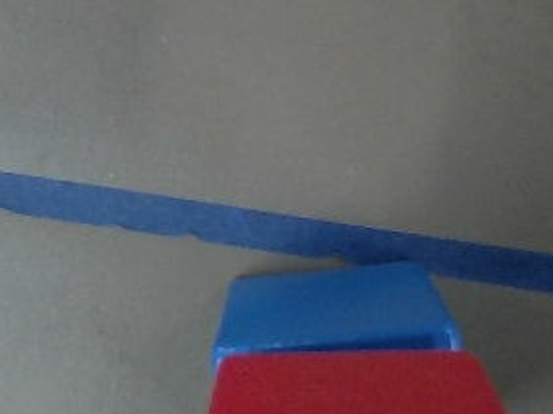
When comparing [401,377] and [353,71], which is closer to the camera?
[401,377]

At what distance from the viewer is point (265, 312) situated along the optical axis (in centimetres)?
19.9

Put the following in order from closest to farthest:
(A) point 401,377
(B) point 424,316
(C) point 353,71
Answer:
1. (A) point 401,377
2. (B) point 424,316
3. (C) point 353,71

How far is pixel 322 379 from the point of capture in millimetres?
166

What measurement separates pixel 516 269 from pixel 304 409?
91 mm

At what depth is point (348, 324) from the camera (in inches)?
7.31

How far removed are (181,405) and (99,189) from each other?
0.059m

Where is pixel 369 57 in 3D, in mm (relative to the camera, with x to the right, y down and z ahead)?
(22, -36, 216)

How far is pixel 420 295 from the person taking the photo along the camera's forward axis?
19.9cm

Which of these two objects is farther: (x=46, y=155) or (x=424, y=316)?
(x=46, y=155)

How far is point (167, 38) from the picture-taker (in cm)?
21.6

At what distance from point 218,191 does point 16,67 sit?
2.23 inches

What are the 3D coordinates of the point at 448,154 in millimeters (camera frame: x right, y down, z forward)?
(42, -13, 221)

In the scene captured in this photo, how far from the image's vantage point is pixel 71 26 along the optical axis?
8.49 inches

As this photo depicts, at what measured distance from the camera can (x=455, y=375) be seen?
0.543 feet

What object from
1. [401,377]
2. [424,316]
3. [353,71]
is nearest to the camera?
[401,377]

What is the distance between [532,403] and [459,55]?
0.296 feet

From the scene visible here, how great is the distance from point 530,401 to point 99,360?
0.360 feet

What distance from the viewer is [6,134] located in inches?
8.70

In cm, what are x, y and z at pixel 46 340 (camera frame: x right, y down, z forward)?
(-5.8, 3.3, 23.1)

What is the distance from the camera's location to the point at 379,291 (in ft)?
0.672

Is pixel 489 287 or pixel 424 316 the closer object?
pixel 424 316

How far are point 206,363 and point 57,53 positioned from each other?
8.5 cm
